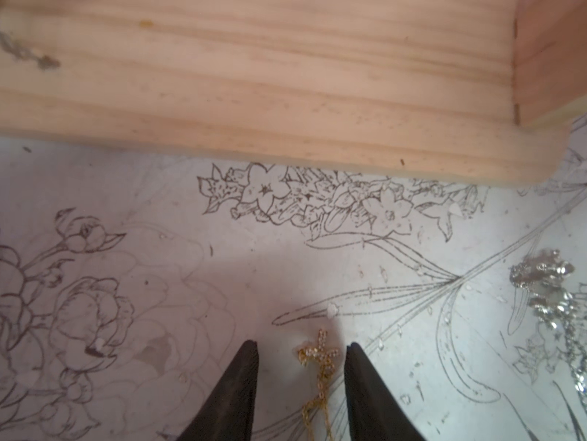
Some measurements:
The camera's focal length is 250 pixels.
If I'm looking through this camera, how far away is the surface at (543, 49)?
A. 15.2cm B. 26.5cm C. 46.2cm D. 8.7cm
D
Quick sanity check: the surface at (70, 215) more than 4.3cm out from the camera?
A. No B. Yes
B
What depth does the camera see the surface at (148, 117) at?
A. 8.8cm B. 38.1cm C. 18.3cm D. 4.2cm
A
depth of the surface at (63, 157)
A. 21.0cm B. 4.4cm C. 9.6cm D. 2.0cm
C
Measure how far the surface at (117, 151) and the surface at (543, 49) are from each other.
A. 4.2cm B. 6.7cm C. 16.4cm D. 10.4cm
C
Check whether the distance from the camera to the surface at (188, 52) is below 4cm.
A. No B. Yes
A
